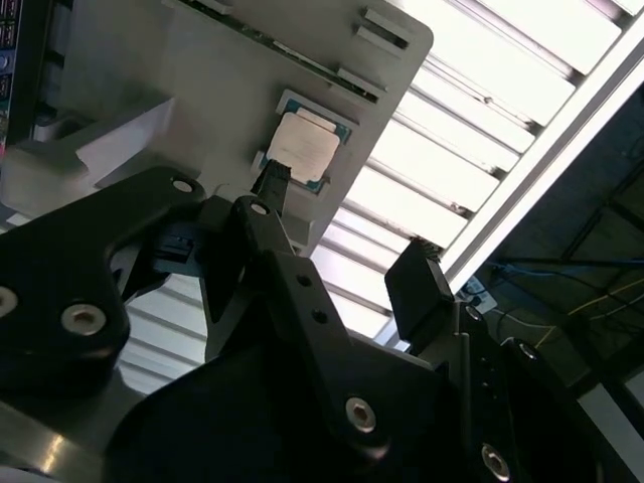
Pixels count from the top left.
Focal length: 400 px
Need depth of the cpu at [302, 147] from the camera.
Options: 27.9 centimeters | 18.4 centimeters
27.9 centimeters
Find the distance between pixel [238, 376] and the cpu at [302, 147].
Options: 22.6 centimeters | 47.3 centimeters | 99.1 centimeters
22.6 centimeters
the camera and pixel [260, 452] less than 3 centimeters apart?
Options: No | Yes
No
